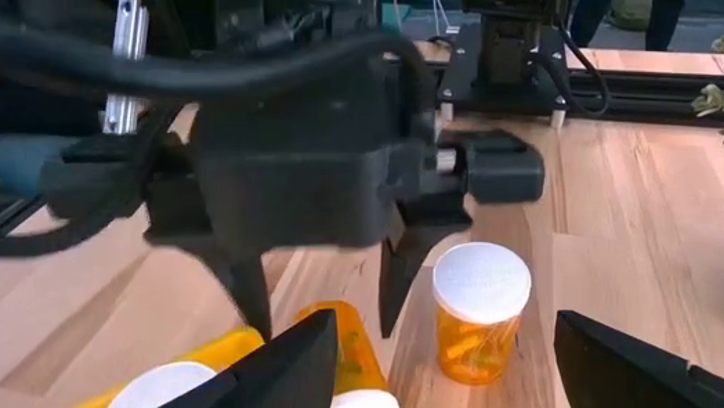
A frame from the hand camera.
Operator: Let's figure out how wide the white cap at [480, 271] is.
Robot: It measures about 44 millimetres.
